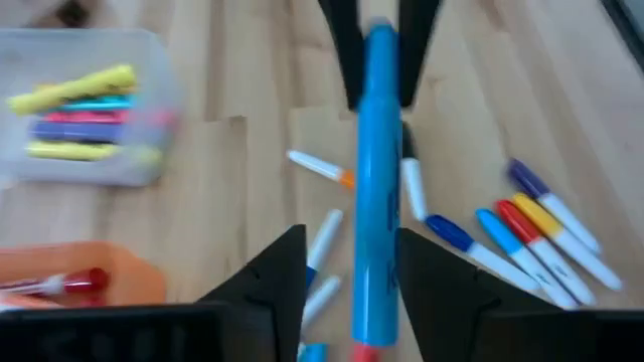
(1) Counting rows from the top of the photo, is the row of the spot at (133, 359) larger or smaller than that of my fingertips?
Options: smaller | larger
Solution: larger
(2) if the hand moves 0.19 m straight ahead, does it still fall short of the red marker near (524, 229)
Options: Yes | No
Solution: No
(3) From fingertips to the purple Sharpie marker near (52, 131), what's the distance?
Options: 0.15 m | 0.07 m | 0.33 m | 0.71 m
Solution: 0.33 m
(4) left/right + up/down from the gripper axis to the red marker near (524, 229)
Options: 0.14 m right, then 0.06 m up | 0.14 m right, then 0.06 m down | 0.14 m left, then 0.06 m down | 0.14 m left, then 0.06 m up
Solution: 0.14 m right, then 0.06 m down
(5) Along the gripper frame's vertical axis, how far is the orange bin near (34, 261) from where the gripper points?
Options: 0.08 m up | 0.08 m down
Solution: 0.08 m down
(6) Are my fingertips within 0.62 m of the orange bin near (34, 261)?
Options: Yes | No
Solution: Yes
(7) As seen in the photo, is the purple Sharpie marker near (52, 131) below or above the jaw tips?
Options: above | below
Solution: above
